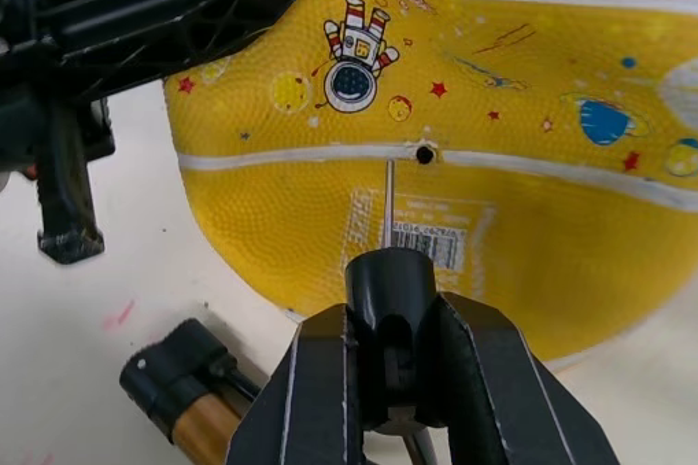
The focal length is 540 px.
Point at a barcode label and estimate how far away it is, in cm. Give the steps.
Location: (442, 244)
Edges: (393, 243), (464, 251)
Size in the image = sqrt((464 - 393)**2 + (251 - 243)**2) = 71 px
Physical size ~ 2.3 cm
Distance = focal length * physical size / size in the image = 540 * 2.3 / 71 = 17.5 cm
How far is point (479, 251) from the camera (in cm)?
16.0
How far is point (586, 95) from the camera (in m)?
0.124
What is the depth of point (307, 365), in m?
0.076
